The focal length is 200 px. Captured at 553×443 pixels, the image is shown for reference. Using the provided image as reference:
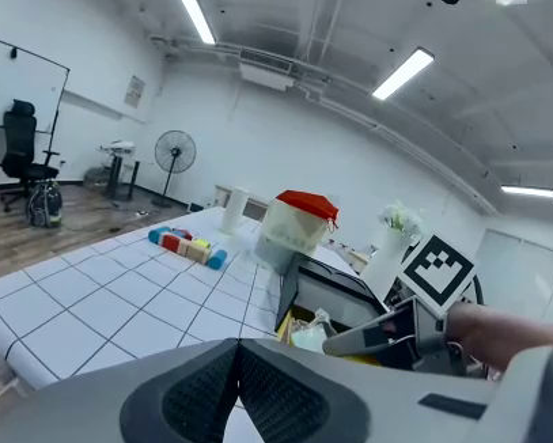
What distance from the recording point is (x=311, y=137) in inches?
152.99

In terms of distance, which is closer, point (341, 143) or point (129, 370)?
point (129, 370)

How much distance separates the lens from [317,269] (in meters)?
0.47

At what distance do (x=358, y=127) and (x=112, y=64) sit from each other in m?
4.52

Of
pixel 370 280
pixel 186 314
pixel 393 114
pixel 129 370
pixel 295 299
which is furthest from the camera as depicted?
pixel 393 114

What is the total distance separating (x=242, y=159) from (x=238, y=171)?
0.822 ft

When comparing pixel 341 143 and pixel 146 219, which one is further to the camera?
pixel 341 143

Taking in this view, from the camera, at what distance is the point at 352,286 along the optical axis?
0.47m

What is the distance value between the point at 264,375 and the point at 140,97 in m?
4.87

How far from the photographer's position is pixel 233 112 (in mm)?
3791

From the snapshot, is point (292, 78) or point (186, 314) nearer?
point (186, 314)

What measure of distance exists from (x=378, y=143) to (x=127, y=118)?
4.93 m

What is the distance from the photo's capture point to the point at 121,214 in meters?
2.32

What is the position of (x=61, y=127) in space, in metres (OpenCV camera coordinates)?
(-2.946, -1.463, 1.833)

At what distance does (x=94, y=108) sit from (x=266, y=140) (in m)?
3.10

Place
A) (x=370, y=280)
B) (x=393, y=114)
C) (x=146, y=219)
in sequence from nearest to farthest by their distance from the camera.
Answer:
(x=370, y=280) < (x=146, y=219) < (x=393, y=114)

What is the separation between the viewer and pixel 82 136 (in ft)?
7.42

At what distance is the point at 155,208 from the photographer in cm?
315.2

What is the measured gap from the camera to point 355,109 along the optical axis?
3619 millimetres

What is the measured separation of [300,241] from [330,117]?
13.245ft

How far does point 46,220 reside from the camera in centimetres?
117.0

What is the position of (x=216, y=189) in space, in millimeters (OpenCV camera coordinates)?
(-970, -539, 3264)

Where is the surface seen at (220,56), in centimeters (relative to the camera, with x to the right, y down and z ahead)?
(-97.2, -336.6, 346.7)
